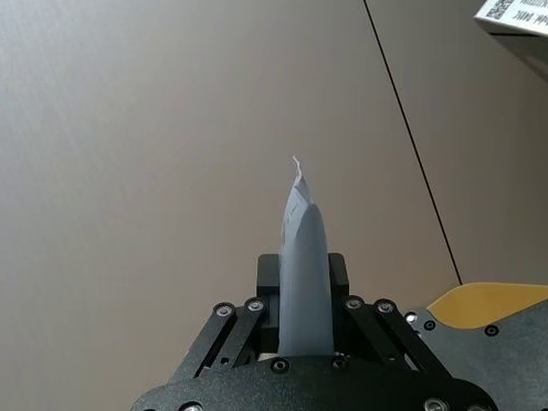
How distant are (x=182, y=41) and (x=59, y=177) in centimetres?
17.4

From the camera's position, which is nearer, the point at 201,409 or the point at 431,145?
the point at 201,409

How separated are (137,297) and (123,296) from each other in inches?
0.49

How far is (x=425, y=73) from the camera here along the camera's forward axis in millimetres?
588

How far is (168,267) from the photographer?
402 mm

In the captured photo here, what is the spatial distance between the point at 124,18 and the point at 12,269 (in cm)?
23.8

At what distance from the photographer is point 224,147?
43.7 cm

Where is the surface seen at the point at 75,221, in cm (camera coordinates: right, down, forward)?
(-16.5, 1.3, 36.7)

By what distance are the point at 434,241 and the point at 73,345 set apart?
17.30 inches

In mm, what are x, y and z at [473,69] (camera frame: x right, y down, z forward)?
(303, -207, 640)

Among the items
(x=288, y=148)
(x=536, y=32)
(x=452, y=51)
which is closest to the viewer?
(x=536, y=32)

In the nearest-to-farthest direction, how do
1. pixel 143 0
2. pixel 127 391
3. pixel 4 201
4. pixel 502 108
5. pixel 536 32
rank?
pixel 536 32, pixel 4 201, pixel 127 391, pixel 143 0, pixel 502 108

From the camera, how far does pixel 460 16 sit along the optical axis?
631 millimetres

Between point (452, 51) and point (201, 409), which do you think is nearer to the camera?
point (201, 409)

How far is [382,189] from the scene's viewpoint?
1.762ft

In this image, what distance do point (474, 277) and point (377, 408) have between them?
567 millimetres

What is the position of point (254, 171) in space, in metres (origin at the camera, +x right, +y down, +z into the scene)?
(-0.020, -0.035, 0.453)

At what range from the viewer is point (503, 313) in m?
0.552

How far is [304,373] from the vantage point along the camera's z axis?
11.9cm

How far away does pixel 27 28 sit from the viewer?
35.7cm

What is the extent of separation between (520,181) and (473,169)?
11.8cm

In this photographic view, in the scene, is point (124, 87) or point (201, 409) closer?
point (201, 409)

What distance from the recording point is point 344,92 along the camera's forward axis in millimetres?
518
